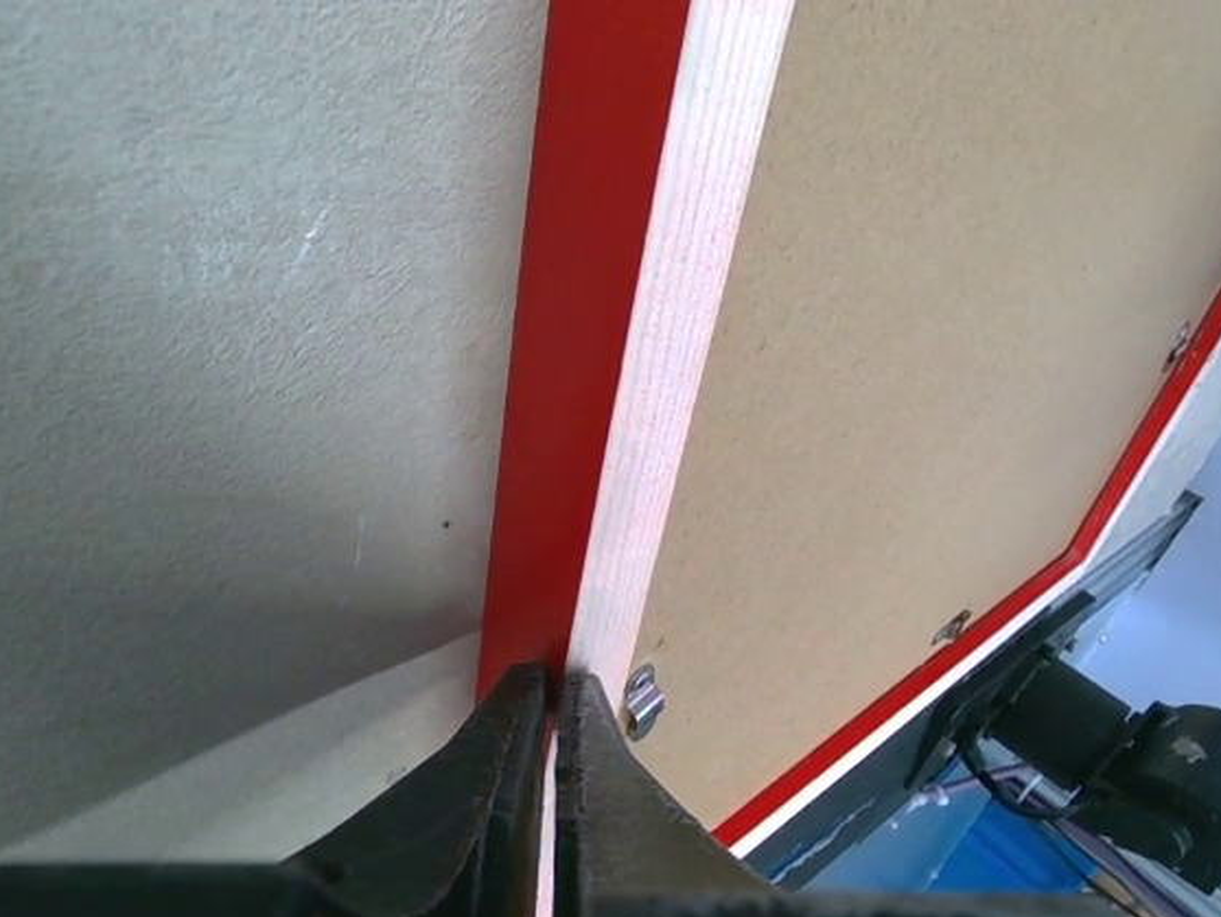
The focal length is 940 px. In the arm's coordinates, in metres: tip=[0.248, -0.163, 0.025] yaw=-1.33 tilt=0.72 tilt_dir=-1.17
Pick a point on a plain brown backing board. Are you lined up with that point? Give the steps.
Plain brown backing board: pixel (1022, 163)
Spot straight below the gripper: (504, 641)
Error right in the image ≈ 0.140 m
Error up in the image ≈ 0.044 m
Image right, in the arm's axes = (cos(yaw), sin(yaw)) = (cos(-1.33), sin(-1.33)) = (0.238, -0.971)
Image up, in the arm's axes = (-sin(yaw), cos(yaw)) = (0.971, 0.238)
Move = error right · image right + error up · image up = 0.140 · (0.238, -0.971) + 0.044 · (0.971, 0.238) = (0.076, -0.125) m
New position = tip + move = (0.248, -0.163) + (0.076, -0.125) = (0.324, -0.288) m
Distance to move = √(0.076² + (-0.125)²) = 0.146 m
Lined up (within 0.02 m)? 0.146 ≥ 0.02, so no
